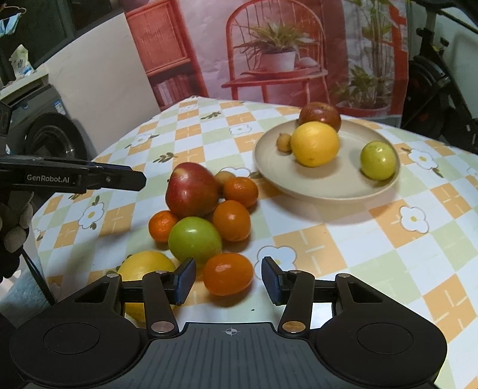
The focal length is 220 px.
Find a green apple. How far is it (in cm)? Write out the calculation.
Position in the image: (194, 239)
Opposite edges: (174, 257), (213, 226)
Apparent span = sqrt((213 - 174)^2 + (257 - 226)^2) = 50 px
Physical span ≈ 4.4 cm
Depth = focal length * physical span / apparent span = 220 * 4.4 / 50 = 19.4 cm
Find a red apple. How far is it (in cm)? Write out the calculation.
Position in the image: (191, 190)
Opposite edges: (167, 187), (220, 196)
Apparent span = sqrt((220 - 167)^2 + (196 - 187)^2) = 54 px
Physical span ≈ 5.5 cm
Depth = focal length * physical span / apparent span = 220 * 5.5 / 54 = 22.4 cm
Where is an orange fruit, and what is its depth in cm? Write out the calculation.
Position in the image: (228, 277)
Opposite edges: (202, 277), (253, 270)
Apparent span = sqrt((253 - 202)^2 + (277 - 270)^2) = 51 px
Physical span ≈ 4.0 cm
Depth = focal length * physical span / apparent span = 220 * 4.0 / 51 = 17.3 cm
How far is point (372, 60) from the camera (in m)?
0.693
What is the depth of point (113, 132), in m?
1.190
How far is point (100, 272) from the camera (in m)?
0.230
